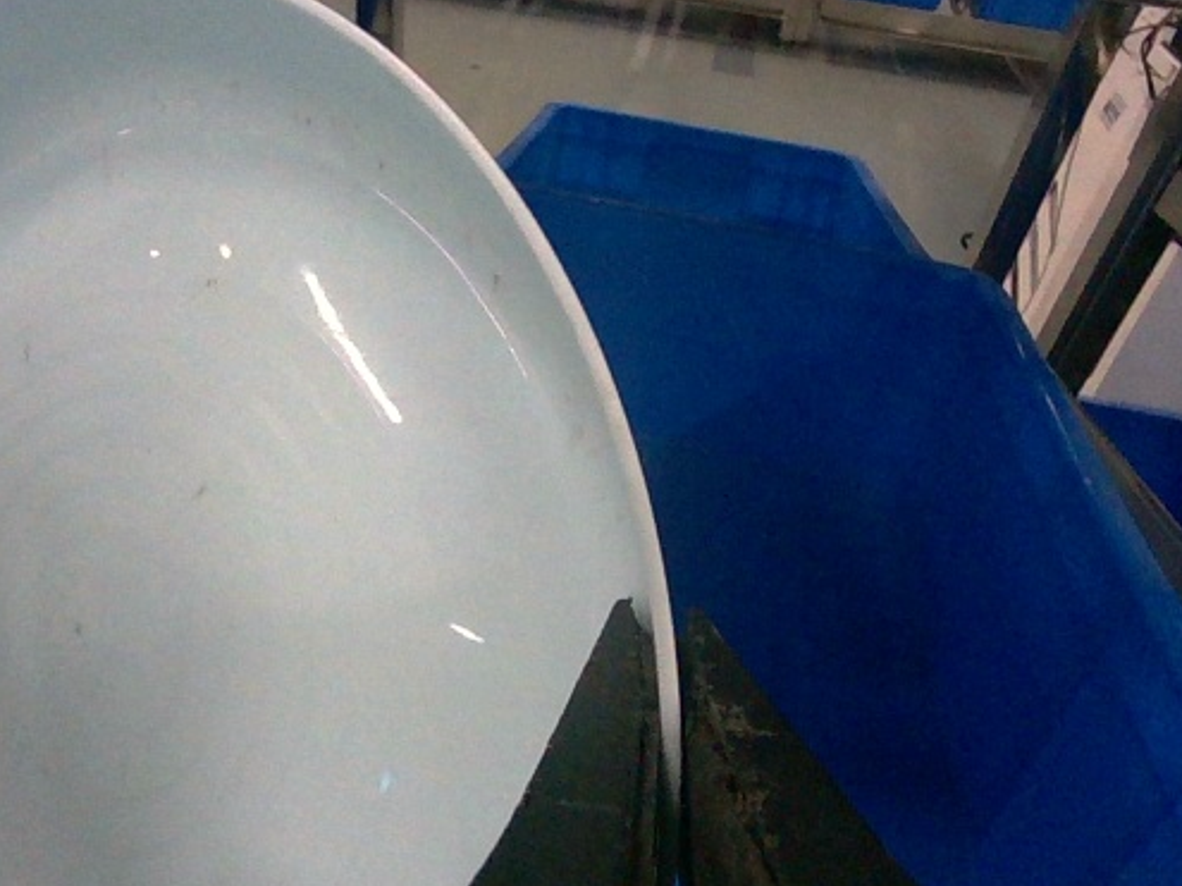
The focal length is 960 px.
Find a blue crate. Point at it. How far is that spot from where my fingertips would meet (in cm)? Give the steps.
Where the fingertips would meet: at (650, 637), depth ≈ 10.1 cm
Blue crate: at (576, 154), depth ≈ 100.4 cm
Forward = object depth - fingertip depth = 100.4 - 10.1 = 90.3 cm
Right of the fingertips ≈ 0.3 cm
Down from the fingertips ≈ -30.3 cm
Distance = √(forward² + right² + down²) = √(90.3² + 0.3² + (-30.3)²) = 95.2 cm
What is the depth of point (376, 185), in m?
0.117
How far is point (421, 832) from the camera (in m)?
0.112
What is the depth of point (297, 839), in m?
0.118
